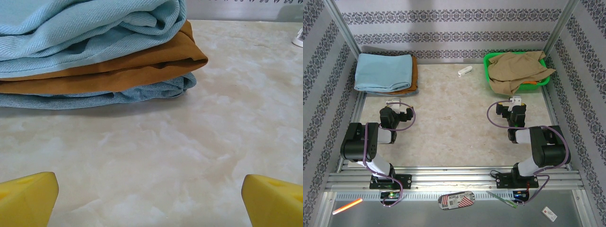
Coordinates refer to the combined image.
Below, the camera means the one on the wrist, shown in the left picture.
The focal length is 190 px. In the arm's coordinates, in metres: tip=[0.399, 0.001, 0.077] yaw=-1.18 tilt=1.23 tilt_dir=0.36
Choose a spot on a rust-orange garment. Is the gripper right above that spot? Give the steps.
Rust-orange garment: at (123, 70)
Going straight down, the gripper lands at: (142, 219)
Offset right in the picture ~ -0.024 m
Offset up in the picture ~ 0.102 m
Picture right, in the arm's axes = (cos(yaw), sin(yaw)) = (cos(-1.18), sin(-1.18)) = (0.381, -0.925)
Picture up, in the arm's axes = (-sin(yaw), cos(yaw)) = (0.925, 0.381)
Move = offset right * picture right + offset up * picture up = -0.024 * (0.381, -0.925) + 0.102 * (0.925, 0.381) = (0.085, 0.061) m
Goal = tip + move = (0.399, 0.001) + (0.085, 0.061) = (0.484, 0.062) m
Length of the move = sqrt(0.085**2 + 0.061**2) = 0.105 m
Lined up (within 0.02 m)? 0.105 >= 0.02, so no
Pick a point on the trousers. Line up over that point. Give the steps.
Trousers: at (85, 28)
Going straight down, the gripper lands at: (142, 219)
Offset right in the picture ~ -0.051 m
Offset up in the picture ~ 0.099 m
Picture right, in the arm's axes = (cos(yaw), sin(yaw)) = (cos(-1.18), sin(-1.18)) = (0.381, -0.925)
Picture up, in the arm's axes = (-sin(yaw), cos(yaw)) = (0.925, 0.381)
Move = offset right * picture right + offset up * picture up = -0.051 * (0.381, -0.925) + 0.099 * (0.925, 0.381) = (0.072, 0.085) m
Goal = tip + move = (0.399, 0.001) + (0.072, 0.085) = (0.471, 0.086) m
Length of the move = sqrt(0.072**2 + 0.085**2) = 0.111 m
Lined up before moving (within 0.02 m)? 0.111 >= 0.02, so no
